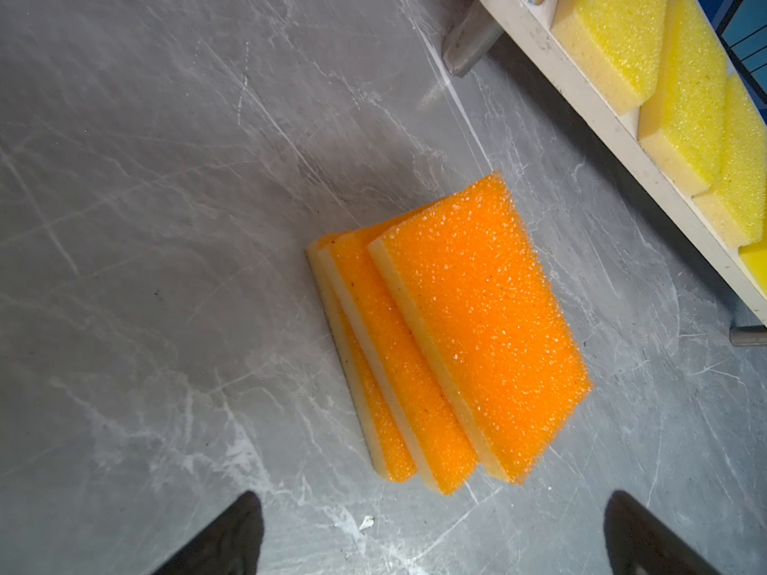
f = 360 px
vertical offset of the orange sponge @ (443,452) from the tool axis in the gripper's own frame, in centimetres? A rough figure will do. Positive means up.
-4

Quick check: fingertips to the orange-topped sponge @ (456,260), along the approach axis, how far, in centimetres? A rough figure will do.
8

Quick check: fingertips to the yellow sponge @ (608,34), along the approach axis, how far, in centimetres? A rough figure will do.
17

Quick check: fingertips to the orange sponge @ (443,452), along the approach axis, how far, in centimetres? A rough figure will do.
5

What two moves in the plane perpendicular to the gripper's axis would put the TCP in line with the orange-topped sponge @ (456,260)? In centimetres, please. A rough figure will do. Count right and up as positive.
[+1, +4]

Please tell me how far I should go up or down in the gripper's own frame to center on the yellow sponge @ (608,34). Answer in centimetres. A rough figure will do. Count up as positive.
+13

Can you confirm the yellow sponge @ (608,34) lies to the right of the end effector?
yes

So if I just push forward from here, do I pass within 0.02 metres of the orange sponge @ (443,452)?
no

